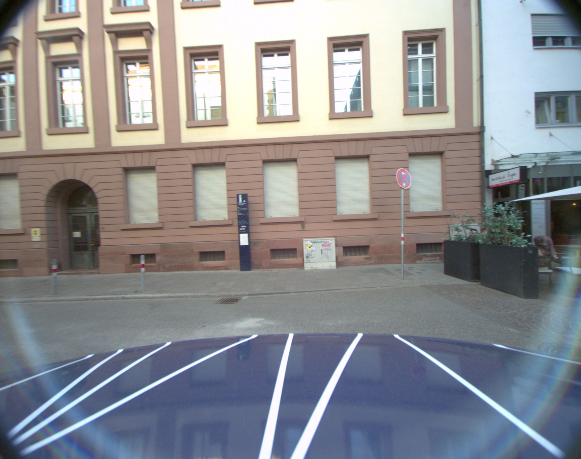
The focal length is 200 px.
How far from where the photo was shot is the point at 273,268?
24.9 feet

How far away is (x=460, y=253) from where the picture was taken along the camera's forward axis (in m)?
5.33

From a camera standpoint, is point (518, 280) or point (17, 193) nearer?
point (518, 280)

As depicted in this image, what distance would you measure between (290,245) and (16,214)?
36.2 ft

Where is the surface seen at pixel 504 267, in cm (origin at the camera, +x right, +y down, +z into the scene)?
(441, 74, 422)

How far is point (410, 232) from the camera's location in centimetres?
746

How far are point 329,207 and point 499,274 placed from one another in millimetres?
4744

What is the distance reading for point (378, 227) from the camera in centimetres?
753

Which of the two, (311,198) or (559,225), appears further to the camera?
(559,225)

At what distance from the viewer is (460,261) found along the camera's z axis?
5.31 m

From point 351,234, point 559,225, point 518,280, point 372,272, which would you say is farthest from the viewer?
point 559,225

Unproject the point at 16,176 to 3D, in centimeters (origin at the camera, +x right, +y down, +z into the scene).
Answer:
(-1060, -214, 787)

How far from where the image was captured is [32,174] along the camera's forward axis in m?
7.81

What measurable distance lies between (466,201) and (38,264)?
16222mm

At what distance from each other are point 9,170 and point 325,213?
12.2 meters

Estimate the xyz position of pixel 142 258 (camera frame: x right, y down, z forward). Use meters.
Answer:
(-5.79, 1.04, 7.93)

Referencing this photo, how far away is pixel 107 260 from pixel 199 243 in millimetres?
3627

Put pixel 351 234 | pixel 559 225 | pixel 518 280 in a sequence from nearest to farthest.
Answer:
pixel 518 280 < pixel 351 234 < pixel 559 225

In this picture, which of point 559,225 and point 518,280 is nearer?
point 518,280

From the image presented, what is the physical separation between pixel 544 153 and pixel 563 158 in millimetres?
677

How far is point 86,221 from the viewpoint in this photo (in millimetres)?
9601

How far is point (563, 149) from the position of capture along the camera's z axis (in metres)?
7.25

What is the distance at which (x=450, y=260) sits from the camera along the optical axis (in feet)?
18.5
